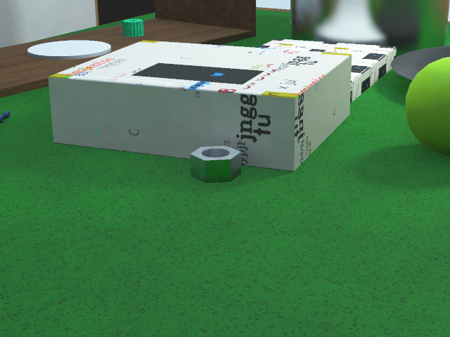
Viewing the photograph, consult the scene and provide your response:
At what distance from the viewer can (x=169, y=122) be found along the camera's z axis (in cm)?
64.5

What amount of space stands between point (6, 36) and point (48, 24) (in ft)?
0.33

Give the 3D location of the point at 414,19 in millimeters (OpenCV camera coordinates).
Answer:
(219, -173, 971)

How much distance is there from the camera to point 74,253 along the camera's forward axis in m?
0.49

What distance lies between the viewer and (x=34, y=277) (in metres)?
0.46

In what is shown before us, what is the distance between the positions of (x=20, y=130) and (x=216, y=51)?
18.8cm

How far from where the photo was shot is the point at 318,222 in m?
0.53

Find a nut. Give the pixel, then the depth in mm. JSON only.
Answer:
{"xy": [215, 163], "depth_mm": 595}

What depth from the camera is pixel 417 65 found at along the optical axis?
35.10 inches

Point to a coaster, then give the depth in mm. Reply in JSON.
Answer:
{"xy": [69, 50], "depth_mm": 1000}

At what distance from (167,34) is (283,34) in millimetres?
161

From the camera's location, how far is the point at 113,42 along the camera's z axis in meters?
1.06

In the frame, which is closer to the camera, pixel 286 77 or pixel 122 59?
pixel 286 77

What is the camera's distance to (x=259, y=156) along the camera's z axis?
62.5cm

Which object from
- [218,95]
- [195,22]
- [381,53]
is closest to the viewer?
[218,95]

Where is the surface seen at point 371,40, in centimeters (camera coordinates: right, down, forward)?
(17.0, -14.9, 97.2)

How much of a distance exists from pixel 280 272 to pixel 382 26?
0.57 meters

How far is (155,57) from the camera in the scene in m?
0.74

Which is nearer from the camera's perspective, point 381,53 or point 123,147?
point 123,147
